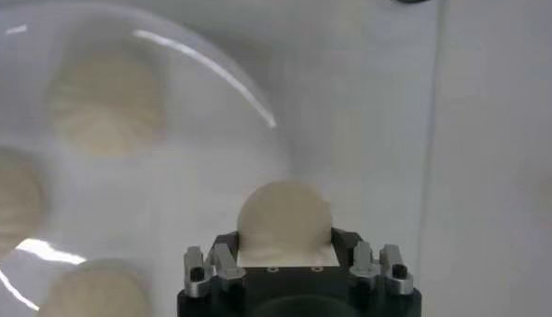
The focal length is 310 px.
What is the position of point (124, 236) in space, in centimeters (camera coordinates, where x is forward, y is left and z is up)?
(26.7, 13.4, -6.9)

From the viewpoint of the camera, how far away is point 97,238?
259 mm

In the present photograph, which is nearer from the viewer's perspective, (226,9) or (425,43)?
(226,9)

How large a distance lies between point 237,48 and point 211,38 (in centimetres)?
2.6

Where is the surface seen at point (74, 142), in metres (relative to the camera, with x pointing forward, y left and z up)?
(0.249, 0.166, 0.013)

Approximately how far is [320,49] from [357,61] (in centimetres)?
4.8

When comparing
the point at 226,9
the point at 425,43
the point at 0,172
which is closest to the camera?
the point at 0,172

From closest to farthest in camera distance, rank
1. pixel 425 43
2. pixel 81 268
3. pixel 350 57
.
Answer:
pixel 81 268, pixel 350 57, pixel 425 43

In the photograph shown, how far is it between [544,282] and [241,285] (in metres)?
0.585

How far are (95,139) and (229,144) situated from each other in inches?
4.47

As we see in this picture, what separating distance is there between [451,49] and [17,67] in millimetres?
459

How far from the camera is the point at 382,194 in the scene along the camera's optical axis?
37.3 centimetres

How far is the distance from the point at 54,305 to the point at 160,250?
91mm

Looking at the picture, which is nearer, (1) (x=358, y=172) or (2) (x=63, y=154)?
(2) (x=63, y=154)

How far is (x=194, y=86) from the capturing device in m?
0.274

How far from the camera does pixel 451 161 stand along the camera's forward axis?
410 millimetres

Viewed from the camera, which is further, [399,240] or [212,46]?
[399,240]

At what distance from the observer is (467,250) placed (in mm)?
428

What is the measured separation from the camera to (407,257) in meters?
0.394

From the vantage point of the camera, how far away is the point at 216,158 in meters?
0.291

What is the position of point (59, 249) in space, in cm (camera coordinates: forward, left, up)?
(24.9, 18.0, -7.5)

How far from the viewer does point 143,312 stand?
26.8 centimetres

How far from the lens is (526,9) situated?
1.462 feet
